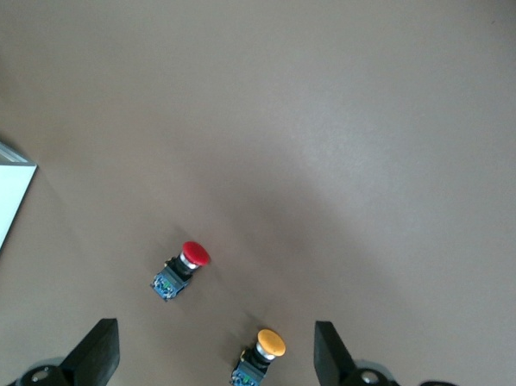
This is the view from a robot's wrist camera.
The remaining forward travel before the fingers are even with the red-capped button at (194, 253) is 254 millimetres.
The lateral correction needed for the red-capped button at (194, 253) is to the left.
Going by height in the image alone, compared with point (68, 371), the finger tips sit higher.
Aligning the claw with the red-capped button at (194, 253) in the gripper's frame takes 46 millimetres left and 27 millimetres down.
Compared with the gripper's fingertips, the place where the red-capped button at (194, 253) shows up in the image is higher.
